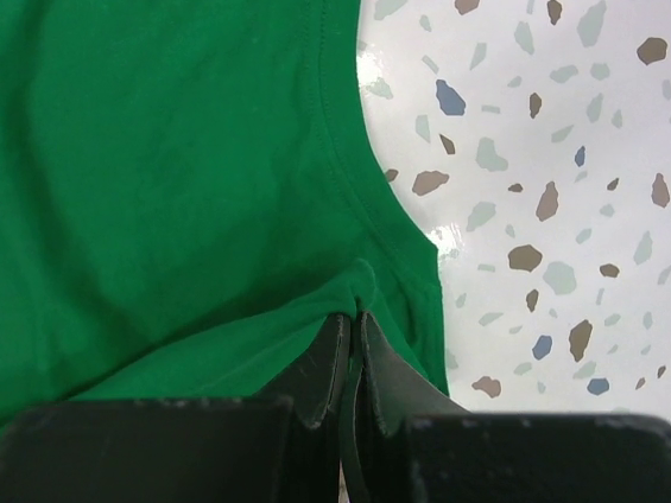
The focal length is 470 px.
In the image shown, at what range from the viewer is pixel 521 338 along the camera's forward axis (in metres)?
0.273

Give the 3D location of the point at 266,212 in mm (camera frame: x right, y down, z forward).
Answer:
(-35, -19, 239)

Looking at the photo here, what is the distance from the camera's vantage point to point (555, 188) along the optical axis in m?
0.261

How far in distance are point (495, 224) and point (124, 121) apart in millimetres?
198

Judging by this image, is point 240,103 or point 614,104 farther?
point 614,104

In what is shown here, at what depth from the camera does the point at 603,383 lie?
0.287 metres

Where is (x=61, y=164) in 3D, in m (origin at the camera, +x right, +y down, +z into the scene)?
(-0.127, -0.040, 0.222)

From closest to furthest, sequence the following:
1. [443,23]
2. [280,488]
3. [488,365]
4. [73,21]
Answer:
[280,488] → [73,21] → [443,23] → [488,365]

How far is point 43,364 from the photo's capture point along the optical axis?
23.2 cm

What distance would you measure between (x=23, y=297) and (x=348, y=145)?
0.174 meters

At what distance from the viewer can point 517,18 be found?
9.56 inches

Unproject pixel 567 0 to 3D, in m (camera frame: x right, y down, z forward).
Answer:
(0.123, -0.134, 0.245)

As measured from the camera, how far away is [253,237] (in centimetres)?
23.9

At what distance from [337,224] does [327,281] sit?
30 millimetres

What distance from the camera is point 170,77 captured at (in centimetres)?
22.3

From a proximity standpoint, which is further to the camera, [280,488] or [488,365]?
[488,365]

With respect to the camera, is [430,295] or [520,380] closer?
[430,295]

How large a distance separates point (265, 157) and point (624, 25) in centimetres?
20.9

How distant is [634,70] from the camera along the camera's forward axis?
10.10 inches

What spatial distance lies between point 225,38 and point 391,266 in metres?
0.138

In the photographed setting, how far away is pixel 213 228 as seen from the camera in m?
0.236

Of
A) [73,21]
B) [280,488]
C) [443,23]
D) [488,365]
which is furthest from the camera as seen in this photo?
[488,365]

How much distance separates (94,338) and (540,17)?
0.283 meters
